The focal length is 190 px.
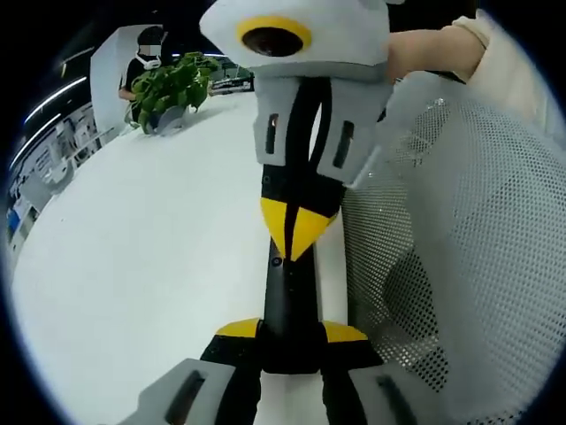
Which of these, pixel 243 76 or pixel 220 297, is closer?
pixel 220 297

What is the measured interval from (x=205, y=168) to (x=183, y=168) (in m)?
0.048

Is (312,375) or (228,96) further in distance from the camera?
(228,96)

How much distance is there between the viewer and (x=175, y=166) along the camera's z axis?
10.94 inches

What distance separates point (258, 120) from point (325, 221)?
0.081 m

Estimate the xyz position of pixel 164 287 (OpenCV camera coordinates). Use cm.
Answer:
(-11.4, 5.3, 13.2)

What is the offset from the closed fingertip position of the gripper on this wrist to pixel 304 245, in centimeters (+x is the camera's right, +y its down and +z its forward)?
(1.1, -3.8, 1.0)

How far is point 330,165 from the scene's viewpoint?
102 mm

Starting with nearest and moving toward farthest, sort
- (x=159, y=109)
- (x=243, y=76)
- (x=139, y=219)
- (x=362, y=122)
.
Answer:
1. (x=362, y=122)
2. (x=139, y=219)
3. (x=159, y=109)
4. (x=243, y=76)

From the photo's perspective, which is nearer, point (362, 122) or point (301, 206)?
point (362, 122)

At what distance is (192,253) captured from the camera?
16.0cm

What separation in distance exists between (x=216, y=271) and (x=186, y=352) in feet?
0.249

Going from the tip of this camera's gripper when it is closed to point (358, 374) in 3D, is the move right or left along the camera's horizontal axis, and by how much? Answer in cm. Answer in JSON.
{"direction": "right", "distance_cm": 2.6}

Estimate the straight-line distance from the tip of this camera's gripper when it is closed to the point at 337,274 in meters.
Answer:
0.052

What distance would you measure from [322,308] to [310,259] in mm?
42

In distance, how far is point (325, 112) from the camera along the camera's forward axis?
0.307ft

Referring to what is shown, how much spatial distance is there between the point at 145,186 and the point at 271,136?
26.5cm

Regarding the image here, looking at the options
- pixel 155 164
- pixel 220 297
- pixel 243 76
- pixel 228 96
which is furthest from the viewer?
pixel 243 76

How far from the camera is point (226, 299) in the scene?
13.3 centimetres

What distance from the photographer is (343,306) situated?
134 millimetres

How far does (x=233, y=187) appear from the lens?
23.4cm

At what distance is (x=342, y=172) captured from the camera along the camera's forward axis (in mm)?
101

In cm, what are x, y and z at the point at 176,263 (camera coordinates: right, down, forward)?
(-11.0, 3.3, 15.0)

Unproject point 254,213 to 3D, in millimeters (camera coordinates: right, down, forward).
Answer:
(-42, -16, 201)

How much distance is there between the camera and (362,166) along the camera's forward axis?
0.095 meters

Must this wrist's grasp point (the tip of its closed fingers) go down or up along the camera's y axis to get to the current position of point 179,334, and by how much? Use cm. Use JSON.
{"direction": "down", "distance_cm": 3.1}

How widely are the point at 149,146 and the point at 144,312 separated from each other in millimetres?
484
